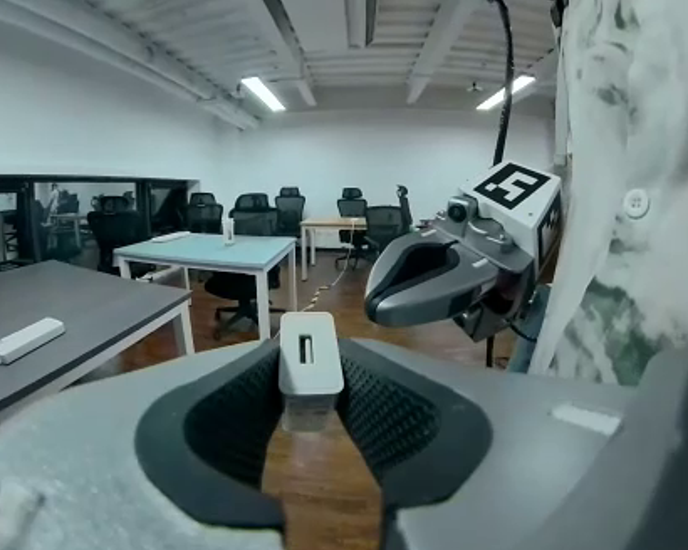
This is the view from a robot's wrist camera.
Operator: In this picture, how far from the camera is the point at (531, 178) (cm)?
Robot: about 18.2 cm
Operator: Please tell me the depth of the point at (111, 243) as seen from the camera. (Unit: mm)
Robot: about 1525 mm
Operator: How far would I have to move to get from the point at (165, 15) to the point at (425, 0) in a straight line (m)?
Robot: about 2.301 m
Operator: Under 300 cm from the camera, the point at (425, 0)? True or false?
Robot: true
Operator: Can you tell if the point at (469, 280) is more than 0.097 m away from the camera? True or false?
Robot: true
